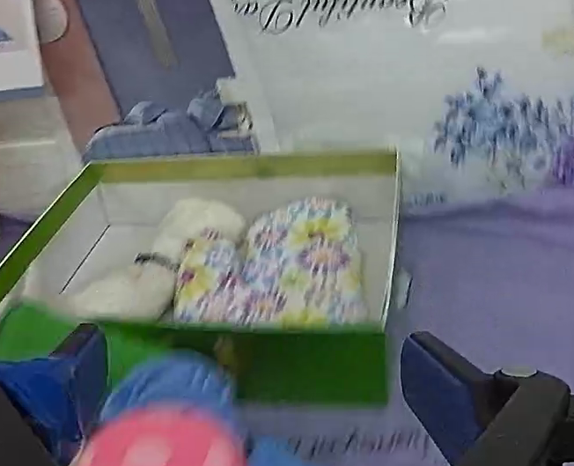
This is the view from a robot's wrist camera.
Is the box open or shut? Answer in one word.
Open
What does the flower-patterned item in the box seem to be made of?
Soft fabric
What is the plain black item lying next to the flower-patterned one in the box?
The plain item next to the flower-patterned one is white or cream, not black.
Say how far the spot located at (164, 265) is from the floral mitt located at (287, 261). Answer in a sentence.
Measured point to point, the spot located at (164, 265) and the floral mitt located at (287, 261) are 9.3 cm apart.
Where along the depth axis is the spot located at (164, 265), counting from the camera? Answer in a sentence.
The z-distance from the camera to the spot located at (164, 265) is 49.2 cm.
